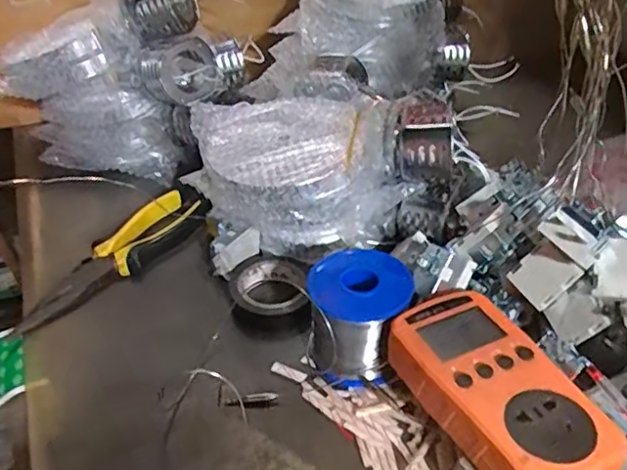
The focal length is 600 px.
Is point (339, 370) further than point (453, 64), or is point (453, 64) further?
point (453, 64)

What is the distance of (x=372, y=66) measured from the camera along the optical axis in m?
0.568

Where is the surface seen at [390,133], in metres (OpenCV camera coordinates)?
(0.054, -0.071, 0.418)

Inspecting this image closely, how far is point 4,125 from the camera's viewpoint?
0.664m

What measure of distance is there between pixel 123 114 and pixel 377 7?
0.253 metres

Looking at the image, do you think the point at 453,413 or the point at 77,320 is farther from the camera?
the point at 77,320

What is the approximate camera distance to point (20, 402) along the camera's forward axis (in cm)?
38.8

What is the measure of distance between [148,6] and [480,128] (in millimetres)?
368

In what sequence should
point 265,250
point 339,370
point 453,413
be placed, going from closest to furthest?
point 453,413 < point 339,370 < point 265,250

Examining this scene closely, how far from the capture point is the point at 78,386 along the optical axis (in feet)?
1.281

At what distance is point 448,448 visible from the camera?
34.9cm

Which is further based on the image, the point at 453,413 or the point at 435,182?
the point at 435,182

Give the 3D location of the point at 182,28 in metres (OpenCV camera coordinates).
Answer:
(-0.117, -0.185, 0.537)

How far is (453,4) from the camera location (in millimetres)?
632

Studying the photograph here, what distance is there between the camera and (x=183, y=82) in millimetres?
541

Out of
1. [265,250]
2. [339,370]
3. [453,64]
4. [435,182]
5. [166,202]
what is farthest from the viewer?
[453,64]

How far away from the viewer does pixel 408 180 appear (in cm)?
43.3

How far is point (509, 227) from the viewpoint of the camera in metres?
0.381

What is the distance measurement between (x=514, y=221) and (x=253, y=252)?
7.89 inches

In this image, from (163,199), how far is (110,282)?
0.098 metres

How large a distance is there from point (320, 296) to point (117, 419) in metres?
0.146

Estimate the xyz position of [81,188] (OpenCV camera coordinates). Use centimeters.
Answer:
(-21.8, -4.4, 56.4)

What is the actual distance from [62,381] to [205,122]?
21.5 centimetres
